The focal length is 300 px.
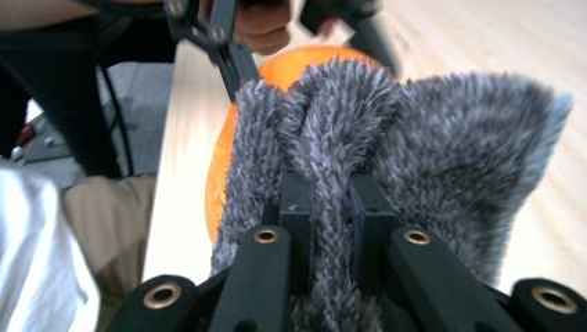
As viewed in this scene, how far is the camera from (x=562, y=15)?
0.38 metres

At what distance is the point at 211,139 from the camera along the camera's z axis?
0.852ft

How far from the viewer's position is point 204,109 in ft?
0.94

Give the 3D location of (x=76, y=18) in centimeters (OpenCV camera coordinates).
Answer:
(-21.9, -14.9, 30.2)

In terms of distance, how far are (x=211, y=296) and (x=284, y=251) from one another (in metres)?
0.02

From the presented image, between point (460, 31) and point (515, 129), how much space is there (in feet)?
1.16

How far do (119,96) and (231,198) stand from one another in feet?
5.41

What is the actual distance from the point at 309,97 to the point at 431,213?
0.166 ft

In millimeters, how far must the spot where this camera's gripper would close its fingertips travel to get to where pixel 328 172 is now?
33

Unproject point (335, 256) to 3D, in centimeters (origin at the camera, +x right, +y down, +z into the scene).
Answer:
(1.1, 2.3, 7.5)

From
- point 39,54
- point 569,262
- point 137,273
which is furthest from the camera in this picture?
point 39,54

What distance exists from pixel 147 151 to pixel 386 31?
110.8 cm

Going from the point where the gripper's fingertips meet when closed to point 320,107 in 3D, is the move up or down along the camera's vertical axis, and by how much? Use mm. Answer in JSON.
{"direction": "up", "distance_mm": 22}

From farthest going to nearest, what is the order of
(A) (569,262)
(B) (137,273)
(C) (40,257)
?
(B) (137,273)
(C) (40,257)
(A) (569,262)

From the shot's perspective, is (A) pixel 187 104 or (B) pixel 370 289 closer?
(B) pixel 370 289

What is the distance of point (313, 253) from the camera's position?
0.08m

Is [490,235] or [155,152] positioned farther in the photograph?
[155,152]

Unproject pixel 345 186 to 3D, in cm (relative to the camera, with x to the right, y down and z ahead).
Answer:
(1.4, 0.5, 8.1)

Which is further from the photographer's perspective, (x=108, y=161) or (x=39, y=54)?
(x=108, y=161)

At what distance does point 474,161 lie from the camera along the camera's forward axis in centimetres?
8.5

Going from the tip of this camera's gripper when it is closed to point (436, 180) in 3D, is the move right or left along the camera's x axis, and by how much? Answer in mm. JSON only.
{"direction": "right", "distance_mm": 33}

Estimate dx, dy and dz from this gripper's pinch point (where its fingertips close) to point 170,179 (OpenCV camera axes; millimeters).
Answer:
(-103, 4, 120)

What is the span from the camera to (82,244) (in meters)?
0.28

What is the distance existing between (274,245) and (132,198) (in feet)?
1.02

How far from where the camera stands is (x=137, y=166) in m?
1.17

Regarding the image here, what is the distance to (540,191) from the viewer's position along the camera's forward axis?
0.21 meters

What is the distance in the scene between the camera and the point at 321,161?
0.08m
